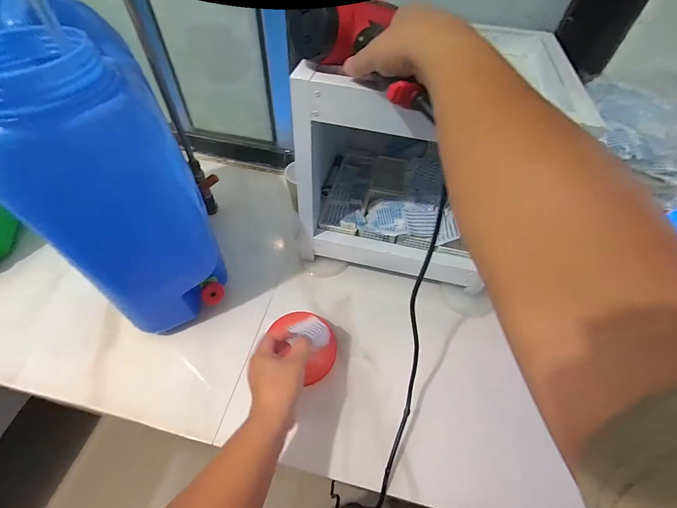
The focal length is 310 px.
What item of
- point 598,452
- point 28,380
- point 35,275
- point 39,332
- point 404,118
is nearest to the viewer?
point 598,452

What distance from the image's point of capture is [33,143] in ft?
0.894

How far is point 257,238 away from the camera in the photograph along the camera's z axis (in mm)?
703

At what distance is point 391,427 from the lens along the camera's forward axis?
0.475 m

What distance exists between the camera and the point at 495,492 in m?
0.437

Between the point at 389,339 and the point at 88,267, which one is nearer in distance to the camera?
the point at 88,267

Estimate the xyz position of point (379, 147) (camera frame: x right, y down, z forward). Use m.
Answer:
(0.098, -0.256, 0.753)

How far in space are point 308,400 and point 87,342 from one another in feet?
1.290

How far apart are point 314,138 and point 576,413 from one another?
40.4 cm

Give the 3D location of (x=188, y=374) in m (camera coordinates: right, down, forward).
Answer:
(-0.244, 0.196, 0.511)

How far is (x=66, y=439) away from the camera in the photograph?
1.029m

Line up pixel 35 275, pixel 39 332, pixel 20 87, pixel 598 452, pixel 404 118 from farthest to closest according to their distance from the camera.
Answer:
pixel 35 275, pixel 39 332, pixel 404 118, pixel 20 87, pixel 598 452

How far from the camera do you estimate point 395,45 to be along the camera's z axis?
0.270 meters

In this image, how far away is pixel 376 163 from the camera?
76.7cm

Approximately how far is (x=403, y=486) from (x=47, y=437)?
114.9 cm

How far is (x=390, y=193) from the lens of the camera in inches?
25.84

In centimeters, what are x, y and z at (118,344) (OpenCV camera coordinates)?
(-37.6, 15.5, 53.8)

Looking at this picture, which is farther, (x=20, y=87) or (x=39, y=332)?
(x=39, y=332)

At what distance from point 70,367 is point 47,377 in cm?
3.1

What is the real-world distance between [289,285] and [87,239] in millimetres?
337

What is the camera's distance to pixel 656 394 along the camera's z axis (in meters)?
0.133

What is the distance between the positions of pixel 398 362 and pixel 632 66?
552 millimetres

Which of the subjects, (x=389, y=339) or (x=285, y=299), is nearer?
(x=389, y=339)
